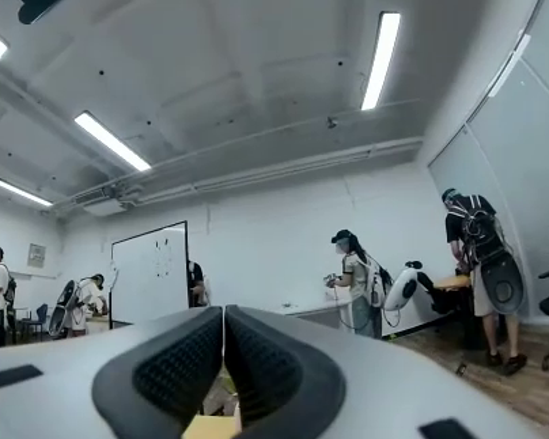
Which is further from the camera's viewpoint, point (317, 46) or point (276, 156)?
point (276, 156)

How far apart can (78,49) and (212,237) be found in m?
3.498

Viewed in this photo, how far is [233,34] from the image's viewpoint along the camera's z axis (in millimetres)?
1956

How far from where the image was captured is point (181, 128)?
10.407 feet

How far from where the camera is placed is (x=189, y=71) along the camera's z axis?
2249 mm

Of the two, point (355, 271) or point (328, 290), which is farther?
point (328, 290)

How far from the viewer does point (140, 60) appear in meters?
1.825

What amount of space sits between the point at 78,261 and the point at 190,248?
11.208 ft

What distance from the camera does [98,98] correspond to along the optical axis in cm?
201.4

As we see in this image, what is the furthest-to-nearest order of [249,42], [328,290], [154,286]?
[328,290] > [249,42] > [154,286]

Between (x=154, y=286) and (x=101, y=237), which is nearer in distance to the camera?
(x=154, y=286)

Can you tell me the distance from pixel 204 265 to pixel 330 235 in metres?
2.157

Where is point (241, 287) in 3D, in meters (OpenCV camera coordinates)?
(-0.508, 1.103, 3.235)

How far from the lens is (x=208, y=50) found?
2.068m

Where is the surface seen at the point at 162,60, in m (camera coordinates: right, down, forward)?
(-1.335, -2.069, 1.951)

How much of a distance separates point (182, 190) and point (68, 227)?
14.278 feet

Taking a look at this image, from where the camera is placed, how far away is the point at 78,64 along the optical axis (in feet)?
4.721

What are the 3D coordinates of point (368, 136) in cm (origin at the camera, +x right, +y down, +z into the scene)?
(182.9, -151.7, 372.6)

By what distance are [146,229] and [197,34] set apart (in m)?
3.611

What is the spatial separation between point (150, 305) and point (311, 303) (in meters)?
2.287

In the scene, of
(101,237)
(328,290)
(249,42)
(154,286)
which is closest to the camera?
(154,286)

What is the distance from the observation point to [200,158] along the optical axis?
3.741 metres

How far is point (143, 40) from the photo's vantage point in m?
1.609
